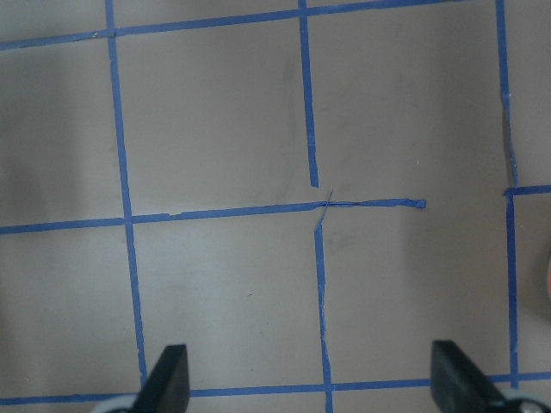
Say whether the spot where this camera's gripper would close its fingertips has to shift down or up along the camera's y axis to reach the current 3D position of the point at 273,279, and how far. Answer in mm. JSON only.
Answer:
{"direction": "down", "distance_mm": 37}

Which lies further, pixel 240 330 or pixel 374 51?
pixel 240 330

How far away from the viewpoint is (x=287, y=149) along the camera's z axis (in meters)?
0.509

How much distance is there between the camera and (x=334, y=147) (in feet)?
1.658

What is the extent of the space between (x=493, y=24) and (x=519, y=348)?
1.341 feet

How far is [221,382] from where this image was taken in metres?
0.539

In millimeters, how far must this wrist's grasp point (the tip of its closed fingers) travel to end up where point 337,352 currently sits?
396

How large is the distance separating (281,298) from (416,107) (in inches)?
11.66

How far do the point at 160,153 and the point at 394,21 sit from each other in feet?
1.099

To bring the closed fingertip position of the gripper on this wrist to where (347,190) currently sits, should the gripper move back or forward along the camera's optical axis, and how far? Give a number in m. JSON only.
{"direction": "forward", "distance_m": 0.349}

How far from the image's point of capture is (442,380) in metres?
0.135

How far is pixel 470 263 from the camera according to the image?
508 mm

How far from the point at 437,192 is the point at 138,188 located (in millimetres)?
383

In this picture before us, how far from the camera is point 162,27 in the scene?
1.652 feet

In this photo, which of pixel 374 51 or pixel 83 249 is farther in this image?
pixel 83 249

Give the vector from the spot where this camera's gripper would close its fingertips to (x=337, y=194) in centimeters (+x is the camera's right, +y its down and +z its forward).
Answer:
(6.5, -7.4, 35.0)

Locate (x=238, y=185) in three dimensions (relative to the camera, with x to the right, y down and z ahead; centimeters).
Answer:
(-4.9, -2.7, 51.5)

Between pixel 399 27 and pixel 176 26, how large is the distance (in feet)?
0.903

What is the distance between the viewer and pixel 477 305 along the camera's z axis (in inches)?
20.17

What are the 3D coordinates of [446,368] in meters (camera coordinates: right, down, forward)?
(0.056, 0.054, 0.132)

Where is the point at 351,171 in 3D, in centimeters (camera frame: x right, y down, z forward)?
(9.4, -4.4, 50.7)

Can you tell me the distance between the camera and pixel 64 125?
0.518 meters

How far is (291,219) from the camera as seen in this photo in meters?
0.516

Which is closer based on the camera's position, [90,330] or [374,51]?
[374,51]

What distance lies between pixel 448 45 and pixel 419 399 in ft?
1.489
